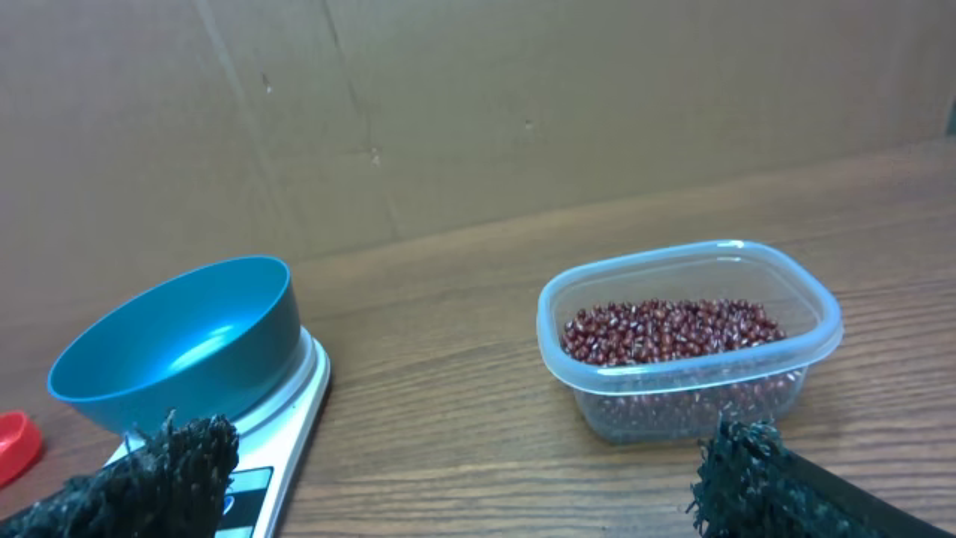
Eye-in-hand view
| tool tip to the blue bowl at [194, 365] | 260 mm |
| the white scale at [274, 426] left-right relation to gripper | left |
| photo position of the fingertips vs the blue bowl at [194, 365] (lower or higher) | lower |
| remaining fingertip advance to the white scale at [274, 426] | 193 mm |
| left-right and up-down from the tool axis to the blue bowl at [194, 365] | left by 170 mm / down by 104 mm |
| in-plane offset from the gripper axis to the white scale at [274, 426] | left by 144 mm / down by 176 mm |
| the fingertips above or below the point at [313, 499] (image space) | above |
